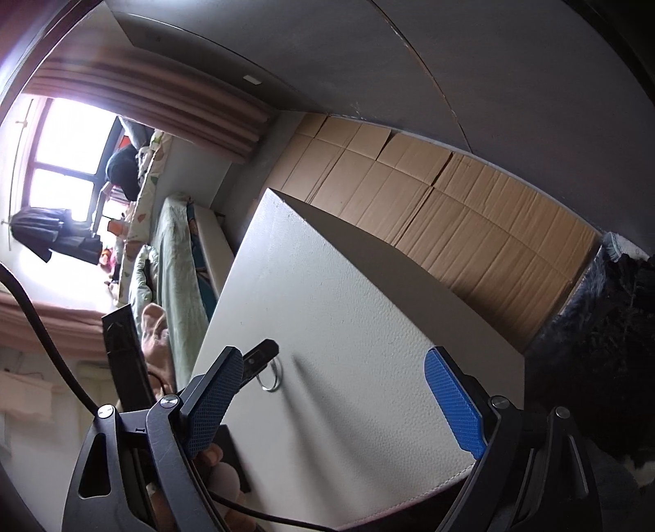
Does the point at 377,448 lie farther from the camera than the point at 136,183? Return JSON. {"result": false}
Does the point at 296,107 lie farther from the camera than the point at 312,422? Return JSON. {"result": true}
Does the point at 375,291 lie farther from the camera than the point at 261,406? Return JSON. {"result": false}
